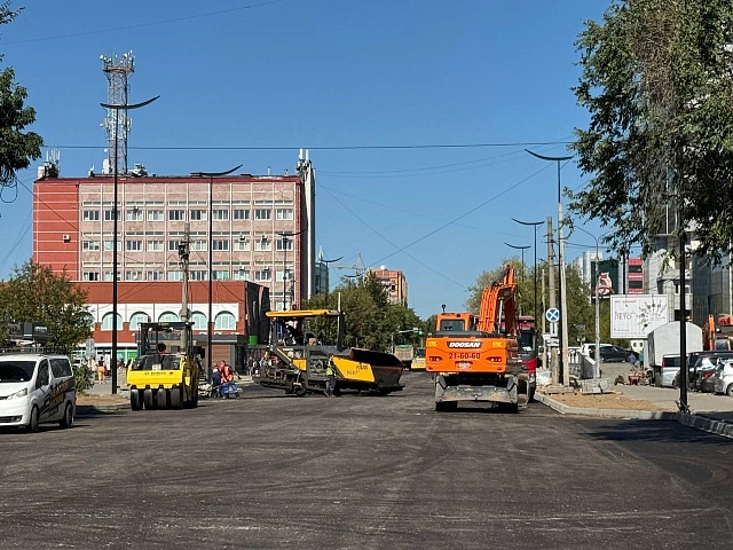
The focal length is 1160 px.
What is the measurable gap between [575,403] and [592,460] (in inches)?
775

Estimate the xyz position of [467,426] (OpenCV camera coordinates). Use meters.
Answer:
(2.39, 3.58, 27.48)

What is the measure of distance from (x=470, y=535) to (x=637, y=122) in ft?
38.9

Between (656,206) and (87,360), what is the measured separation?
4836 centimetres

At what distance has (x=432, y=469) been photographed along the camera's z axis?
17.0m

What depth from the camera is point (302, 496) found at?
13672 millimetres

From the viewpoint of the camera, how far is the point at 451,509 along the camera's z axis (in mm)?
12609

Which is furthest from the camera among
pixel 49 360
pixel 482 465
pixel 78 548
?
pixel 49 360

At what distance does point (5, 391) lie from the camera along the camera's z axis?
89.4 feet

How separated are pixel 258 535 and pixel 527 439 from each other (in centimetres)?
1338

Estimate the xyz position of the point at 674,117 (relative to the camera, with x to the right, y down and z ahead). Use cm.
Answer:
(496, -254, 1880)

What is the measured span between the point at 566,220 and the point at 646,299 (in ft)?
155

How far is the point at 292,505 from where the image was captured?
12852mm

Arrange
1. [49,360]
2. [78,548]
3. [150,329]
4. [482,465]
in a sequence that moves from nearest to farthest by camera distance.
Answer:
[78,548]
[482,465]
[49,360]
[150,329]

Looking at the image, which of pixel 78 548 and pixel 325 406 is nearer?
pixel 78 548

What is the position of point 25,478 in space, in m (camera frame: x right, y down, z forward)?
(-4.64, 2.77, 15.85)

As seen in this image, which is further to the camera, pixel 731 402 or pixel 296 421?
pixel 731 402

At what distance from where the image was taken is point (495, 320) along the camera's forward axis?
38125 millimetres

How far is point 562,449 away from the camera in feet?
68.6

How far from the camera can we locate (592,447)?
2145 cm

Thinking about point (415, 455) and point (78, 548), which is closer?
point (78, 548)

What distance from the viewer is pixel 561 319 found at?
54.0m

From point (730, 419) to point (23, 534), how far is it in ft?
69.2
